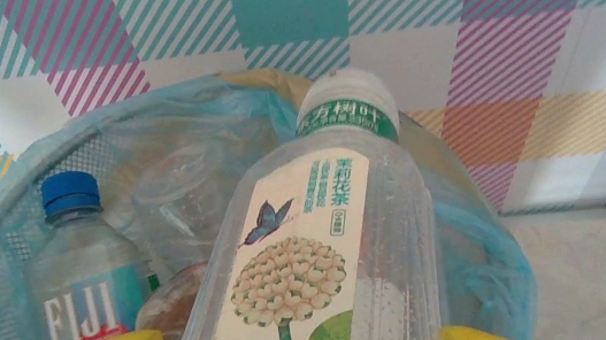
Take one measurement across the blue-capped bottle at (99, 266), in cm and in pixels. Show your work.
Physical size ≈ 5.9 cm
Opposite edges: (28, 265), (144, 267)
Size in the image = sqrt((144 - 28)^2 + (267 - 265)^2) = 116 px
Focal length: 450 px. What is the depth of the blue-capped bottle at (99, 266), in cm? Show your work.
Depth = focal length * physical size / size in the image = 450 * 5.9 / 116 = 22.9 cm
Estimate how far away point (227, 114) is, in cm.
29.6
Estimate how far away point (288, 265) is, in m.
0.096
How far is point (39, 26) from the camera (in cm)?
35.1
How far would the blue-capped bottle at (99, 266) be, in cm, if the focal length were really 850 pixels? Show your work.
Depth = focal length * physical size / size in the image = 850 * 5.9 / 116 = 43.2 cm
